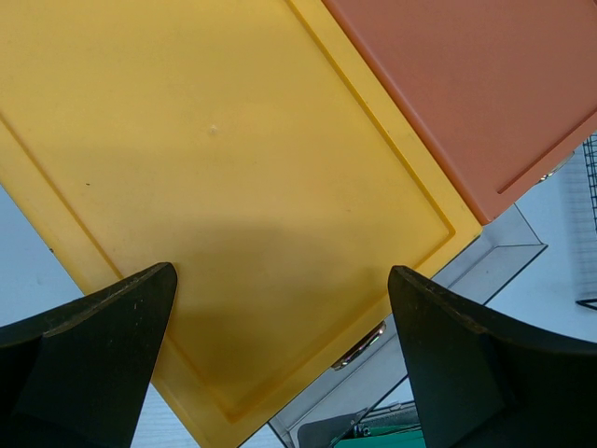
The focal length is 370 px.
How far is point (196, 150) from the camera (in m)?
0.16
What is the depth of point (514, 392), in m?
0.07
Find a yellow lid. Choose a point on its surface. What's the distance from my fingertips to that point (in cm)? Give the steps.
Where the fingertips would meet: pixel (281, 271), depth ≈ 14.9 cm
Yellow lid: pixel (220, 139), depth ≈ 16.2 cm
Forward = object depth - fingertip depth = 16.2 - 14.9 = 1.3 cm
Right of the fingertips ≈ -2.8 cm
Down from the fingertips ≈ -5.7 cm
Straight-line distance = √(forward² + right² + down²) = √(1.3² + (-2.8)² + (-5.7)²) = 6.5 cm
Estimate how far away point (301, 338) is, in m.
0.16
